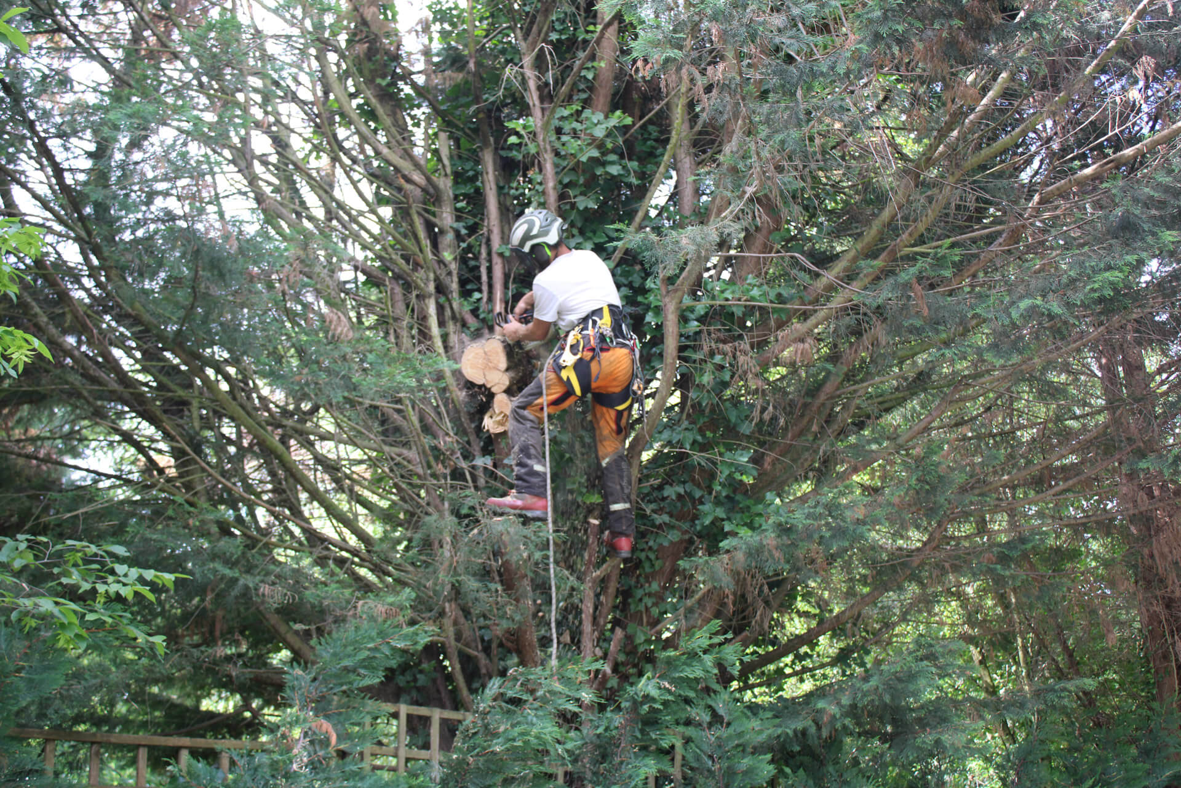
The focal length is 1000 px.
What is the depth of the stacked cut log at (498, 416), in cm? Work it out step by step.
Edge pixels: (500, 392), (493, 434)
Physical size ≈ 27.0 cm
Size in the image = √((500 − 493)² + (434 − 392)²) = 43 px
Distance from the camera = focal length × physical size ÷ size in the image = 1000 × 27.0 ÷ 43 = 627.9 cm
